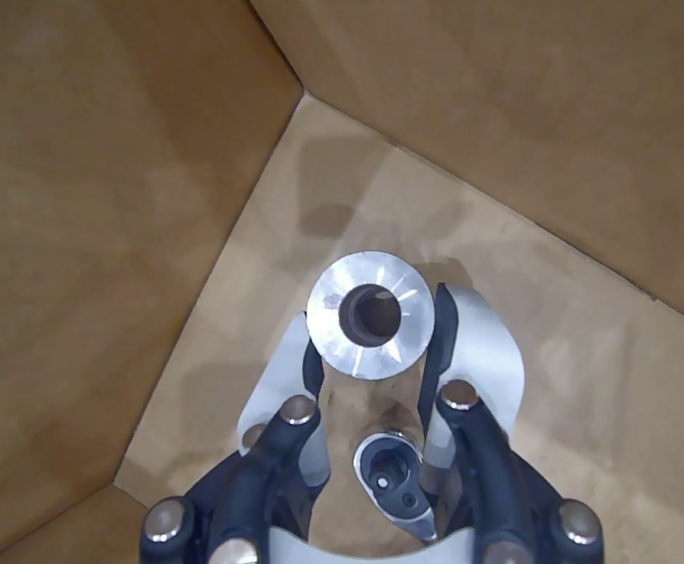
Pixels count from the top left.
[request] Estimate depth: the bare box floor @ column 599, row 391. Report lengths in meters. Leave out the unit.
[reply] 0.144
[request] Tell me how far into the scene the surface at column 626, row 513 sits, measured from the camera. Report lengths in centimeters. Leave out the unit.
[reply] 14.2
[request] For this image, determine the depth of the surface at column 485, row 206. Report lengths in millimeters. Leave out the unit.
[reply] 154
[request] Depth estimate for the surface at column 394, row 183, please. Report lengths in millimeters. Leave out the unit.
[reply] 163
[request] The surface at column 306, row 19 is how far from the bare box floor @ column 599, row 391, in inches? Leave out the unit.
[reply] 6.9
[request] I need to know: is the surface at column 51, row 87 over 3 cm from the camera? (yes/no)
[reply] yes
